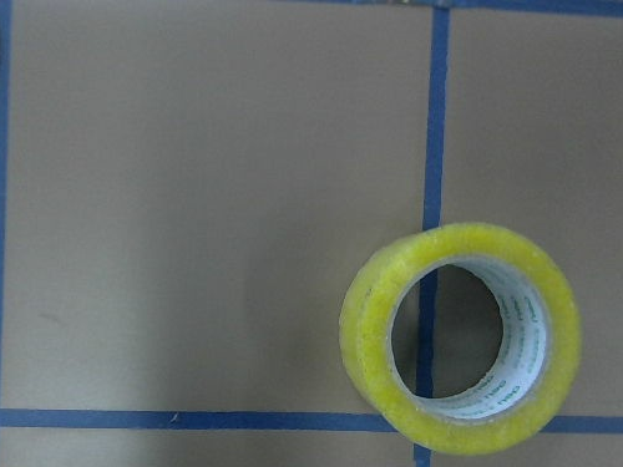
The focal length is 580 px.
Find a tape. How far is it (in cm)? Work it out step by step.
Position in the image: (369, 339)
Endpoints: (348, 374), (577, 307)
Span in the image = sqrt((577 - 348)^2 + (374 - 307)^2) = 239 px
Actual span: about 11.6 cm
Distance = focal length * actual span / span in the image = 580 * 11.6 / 239 = 28.2 cm
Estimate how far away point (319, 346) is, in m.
0.305
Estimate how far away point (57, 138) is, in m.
0.291
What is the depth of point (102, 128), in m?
0.292
